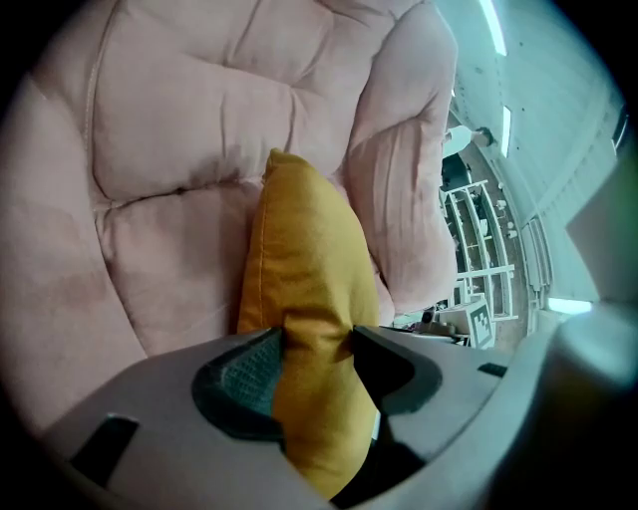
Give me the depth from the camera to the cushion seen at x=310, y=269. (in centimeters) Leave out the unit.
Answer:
9.2
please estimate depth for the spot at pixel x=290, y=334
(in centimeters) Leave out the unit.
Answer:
8.4
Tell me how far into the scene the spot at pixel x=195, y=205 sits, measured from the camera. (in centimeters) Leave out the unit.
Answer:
13.0
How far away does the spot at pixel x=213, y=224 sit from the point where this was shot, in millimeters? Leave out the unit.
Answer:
140
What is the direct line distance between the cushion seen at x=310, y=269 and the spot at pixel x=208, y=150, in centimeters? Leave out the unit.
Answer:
16.5
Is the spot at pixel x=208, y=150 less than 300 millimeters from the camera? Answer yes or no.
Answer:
yes
